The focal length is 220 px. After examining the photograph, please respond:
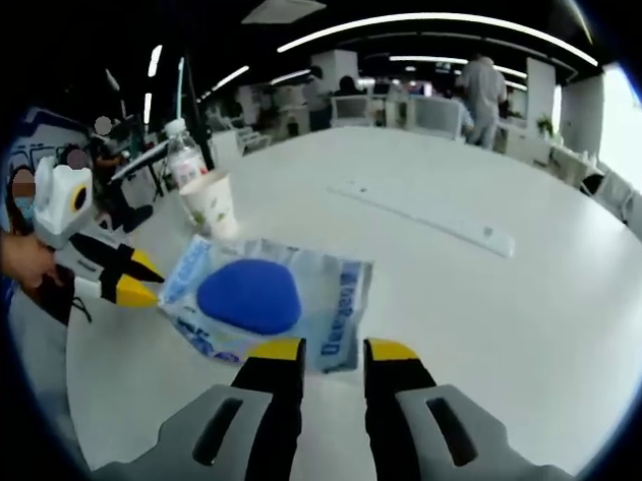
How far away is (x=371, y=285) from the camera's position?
186mm

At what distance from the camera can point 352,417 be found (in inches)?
3.95

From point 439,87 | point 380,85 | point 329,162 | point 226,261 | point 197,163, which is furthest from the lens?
point 380,85

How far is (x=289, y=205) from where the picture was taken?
0.322 m

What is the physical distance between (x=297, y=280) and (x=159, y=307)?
0.561 feet

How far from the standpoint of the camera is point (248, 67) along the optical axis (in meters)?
3.655

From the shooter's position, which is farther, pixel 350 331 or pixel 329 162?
pixel 329 162

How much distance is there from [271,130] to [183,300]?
189.53 inches

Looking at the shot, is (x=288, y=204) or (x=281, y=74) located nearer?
(x=288, y=204)

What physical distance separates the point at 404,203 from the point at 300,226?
14.9 cm

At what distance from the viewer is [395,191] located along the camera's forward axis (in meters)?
0.321

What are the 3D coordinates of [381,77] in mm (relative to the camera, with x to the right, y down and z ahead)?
(976, -2766, 2775)

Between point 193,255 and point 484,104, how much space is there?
2.551m

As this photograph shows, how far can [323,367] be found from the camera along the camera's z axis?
12.1 cm

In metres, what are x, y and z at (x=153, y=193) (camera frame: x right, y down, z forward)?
(-1.368, -0.383, 1.329)

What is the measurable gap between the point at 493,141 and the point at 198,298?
9.714 ft

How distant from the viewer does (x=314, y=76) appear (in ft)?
8.517

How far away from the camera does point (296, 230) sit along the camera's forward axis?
0.881ft

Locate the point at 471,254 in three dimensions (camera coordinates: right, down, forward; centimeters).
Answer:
(16.4, 1.5, 19.4)

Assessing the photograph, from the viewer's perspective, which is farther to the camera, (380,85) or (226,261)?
(380,85)

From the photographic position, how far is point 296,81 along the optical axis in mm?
3968

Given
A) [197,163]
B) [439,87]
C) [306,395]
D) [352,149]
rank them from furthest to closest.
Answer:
[439,87]
[352,149]
[197,163]
[306,395]

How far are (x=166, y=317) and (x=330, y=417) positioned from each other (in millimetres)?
188
